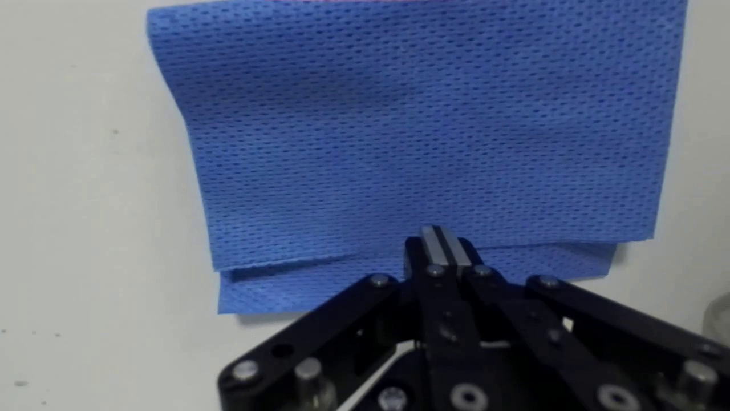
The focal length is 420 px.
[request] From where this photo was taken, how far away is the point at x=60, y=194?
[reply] Roughly 18.4 centimeters.
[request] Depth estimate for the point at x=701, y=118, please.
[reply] Roughly 18.6 centimeters.
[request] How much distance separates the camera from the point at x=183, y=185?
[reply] Roughly 18.5 centimeters.
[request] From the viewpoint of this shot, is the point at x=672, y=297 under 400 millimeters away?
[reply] Yep.
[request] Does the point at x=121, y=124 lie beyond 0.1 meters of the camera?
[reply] Yep.
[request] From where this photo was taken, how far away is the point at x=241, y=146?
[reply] Roughly 16.3 centimeters.
